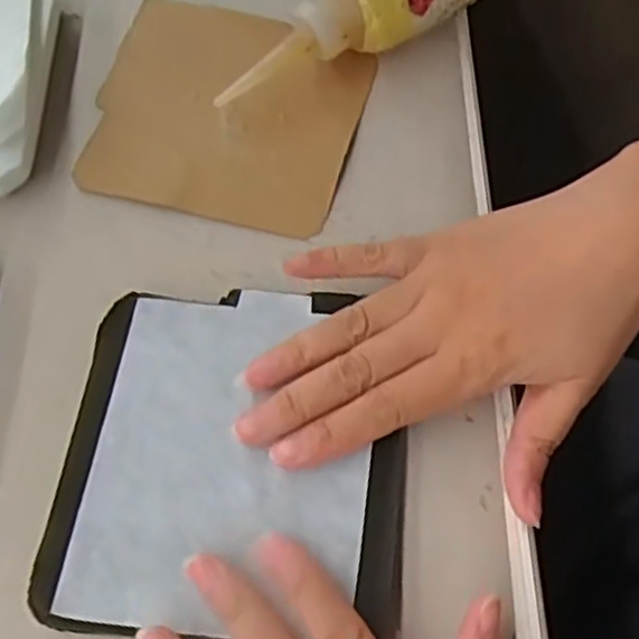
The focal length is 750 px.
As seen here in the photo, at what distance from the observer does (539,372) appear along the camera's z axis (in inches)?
11.36

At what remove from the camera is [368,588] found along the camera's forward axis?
289 mm

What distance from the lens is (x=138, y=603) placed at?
285 mm

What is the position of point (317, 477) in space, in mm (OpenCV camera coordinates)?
(-1, 61, 298)

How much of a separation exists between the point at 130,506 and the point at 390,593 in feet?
0.34

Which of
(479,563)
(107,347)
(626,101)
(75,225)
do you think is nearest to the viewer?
(479,563)

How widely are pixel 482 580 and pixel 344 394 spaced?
0.09 meters

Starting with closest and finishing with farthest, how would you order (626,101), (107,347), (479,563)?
(479,563)
(107,347)
(626,101)

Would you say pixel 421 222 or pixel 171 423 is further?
pixel 421 222

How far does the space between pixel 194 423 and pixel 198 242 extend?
8.9cm

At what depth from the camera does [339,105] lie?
0.38 metres

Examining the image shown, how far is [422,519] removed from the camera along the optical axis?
0.979 feet

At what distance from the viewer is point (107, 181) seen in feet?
1.21

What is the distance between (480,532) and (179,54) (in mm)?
282

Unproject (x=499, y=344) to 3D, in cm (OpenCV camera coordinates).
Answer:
(6.9, 0.9, 28.8)

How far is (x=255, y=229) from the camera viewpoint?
35.5 cm

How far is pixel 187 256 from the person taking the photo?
0.35m

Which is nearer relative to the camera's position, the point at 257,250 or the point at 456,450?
the point at 456,450

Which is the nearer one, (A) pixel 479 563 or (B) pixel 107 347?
(A) pixel 479 563

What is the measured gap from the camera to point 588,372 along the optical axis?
289 millimetres

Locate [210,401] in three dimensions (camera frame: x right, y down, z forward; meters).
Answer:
(-0.044, 0.033, 0.313)

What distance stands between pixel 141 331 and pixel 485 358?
0.14 metres

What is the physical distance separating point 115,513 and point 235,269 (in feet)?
0.38
